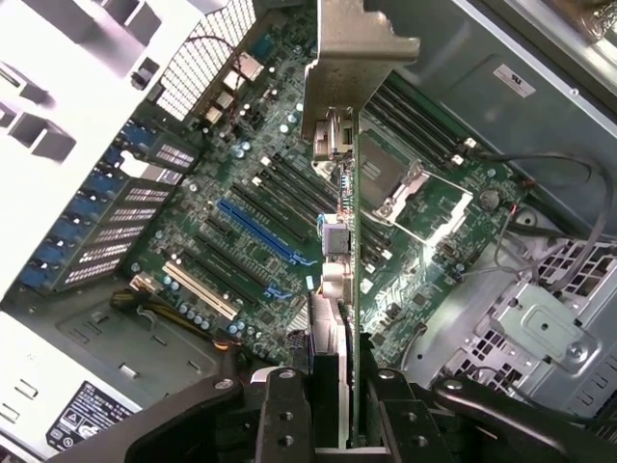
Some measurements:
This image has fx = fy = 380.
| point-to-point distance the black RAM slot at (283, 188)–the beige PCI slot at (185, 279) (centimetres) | 13.2 |
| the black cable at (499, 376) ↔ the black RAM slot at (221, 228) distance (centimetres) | 29.9 |
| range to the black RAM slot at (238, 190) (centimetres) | 37.0 |
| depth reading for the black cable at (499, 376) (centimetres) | 34.8 |
